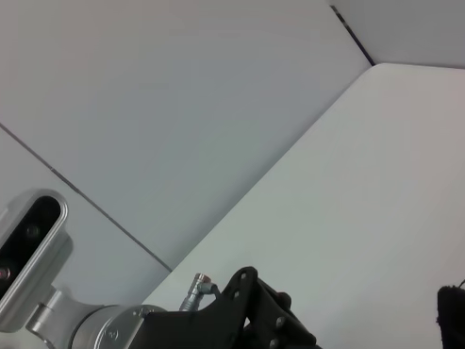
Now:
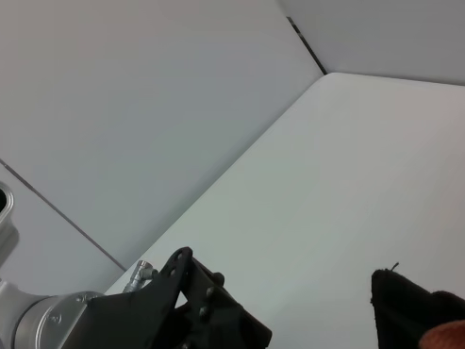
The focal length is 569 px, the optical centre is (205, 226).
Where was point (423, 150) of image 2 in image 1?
out of view
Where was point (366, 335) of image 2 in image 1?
[428, 341]
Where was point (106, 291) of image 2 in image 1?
[154, 295]
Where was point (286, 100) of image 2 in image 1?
[332, 93]
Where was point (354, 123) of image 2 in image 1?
[406, 116]
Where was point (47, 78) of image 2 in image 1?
[91, 80]
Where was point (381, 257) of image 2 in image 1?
[442, 258]
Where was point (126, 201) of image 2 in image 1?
[171, 201]
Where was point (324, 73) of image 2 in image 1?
[372, 64]
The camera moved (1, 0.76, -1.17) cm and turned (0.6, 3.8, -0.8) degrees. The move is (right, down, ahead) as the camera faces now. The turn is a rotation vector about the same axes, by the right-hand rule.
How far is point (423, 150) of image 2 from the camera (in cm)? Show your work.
Same point in image 1: out of view, so can't triangulate
Estimated depth ≈ 57.8 cm
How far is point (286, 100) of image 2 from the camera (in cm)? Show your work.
Same point in image 1: (332, 93)
Lens distortion: small
Without the rotation = (332, 93) rotated by (-0.6, -3.8, 0.8) degrees = (294, 102)
Parallax in x = 294 − 286 = 8 px, too small to triangulate
Estimated depth ≈ 85.1 cm
